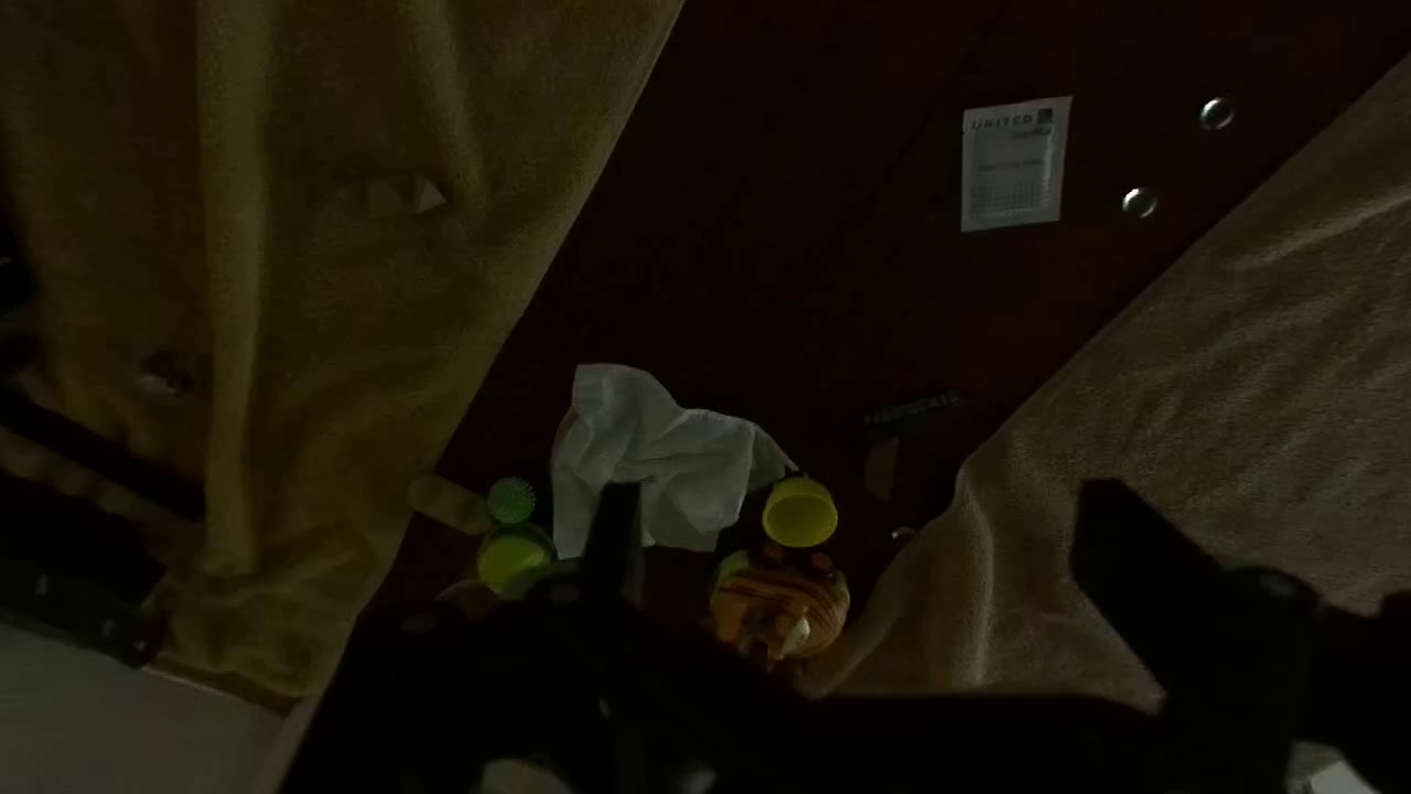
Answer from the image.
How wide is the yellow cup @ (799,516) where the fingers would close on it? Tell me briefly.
The yellow cup @ (799,516): about 62 millimetres.
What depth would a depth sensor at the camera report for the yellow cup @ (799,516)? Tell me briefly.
I'd say 656 millimetres.
